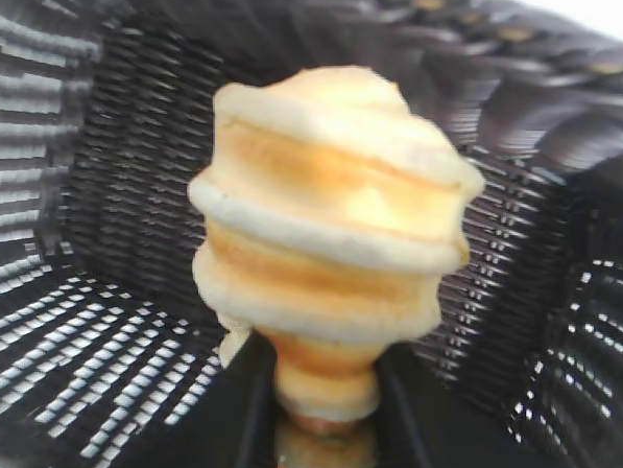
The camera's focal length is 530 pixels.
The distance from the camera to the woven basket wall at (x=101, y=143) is 248 millimeters.
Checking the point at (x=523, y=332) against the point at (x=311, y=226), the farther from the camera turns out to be the point at (x=523, y=332).
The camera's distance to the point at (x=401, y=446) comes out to 85 millimeters.
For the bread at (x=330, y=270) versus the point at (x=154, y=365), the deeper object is the point at (x=154, y=365).
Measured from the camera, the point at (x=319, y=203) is 84 millimeters away.
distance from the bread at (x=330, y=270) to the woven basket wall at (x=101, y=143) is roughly 197 millimeters
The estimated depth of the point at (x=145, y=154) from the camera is 244 millimeters.
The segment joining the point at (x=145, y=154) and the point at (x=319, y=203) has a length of 180 millimeters.
